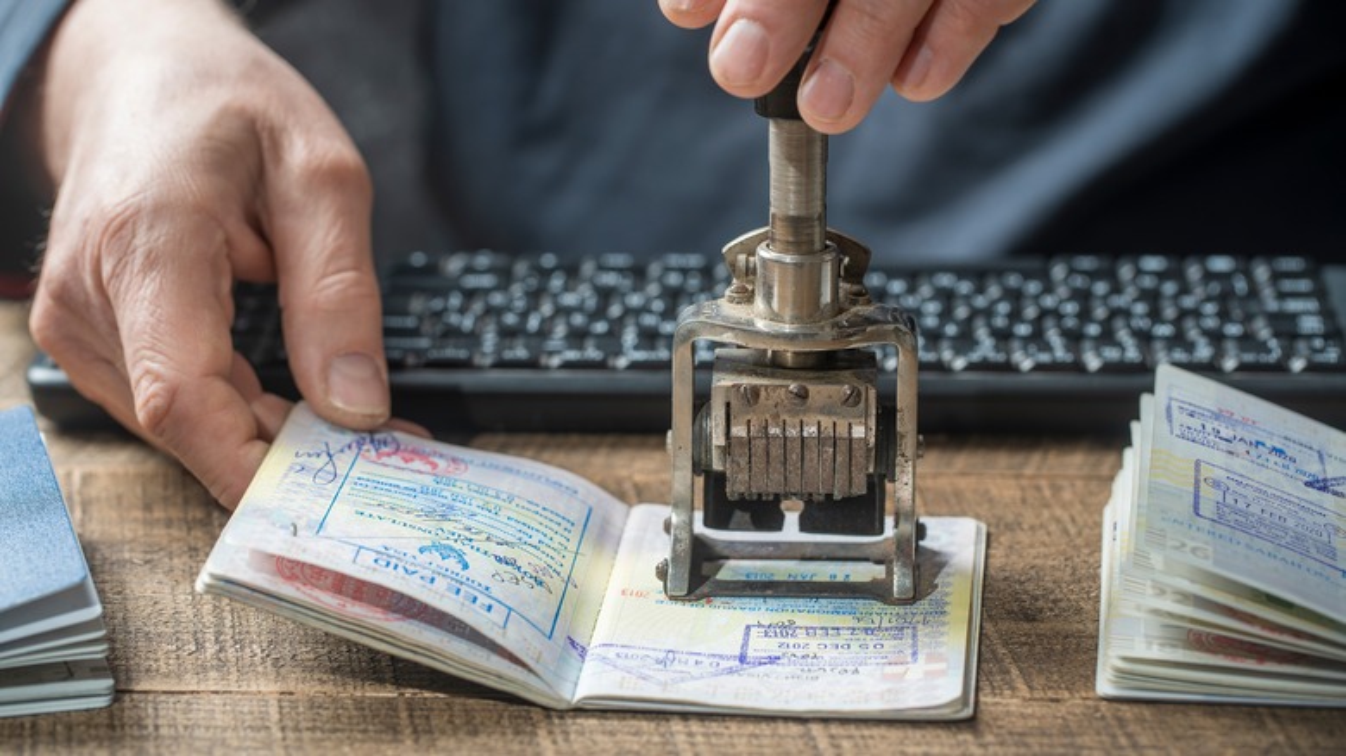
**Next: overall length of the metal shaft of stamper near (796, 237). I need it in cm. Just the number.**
5.4

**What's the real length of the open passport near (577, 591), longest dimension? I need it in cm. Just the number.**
16.9

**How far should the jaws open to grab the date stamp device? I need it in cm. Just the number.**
5.4

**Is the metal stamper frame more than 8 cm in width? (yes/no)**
no

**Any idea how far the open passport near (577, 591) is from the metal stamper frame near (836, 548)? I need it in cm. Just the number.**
6.3

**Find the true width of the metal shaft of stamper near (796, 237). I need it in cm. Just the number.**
1.3

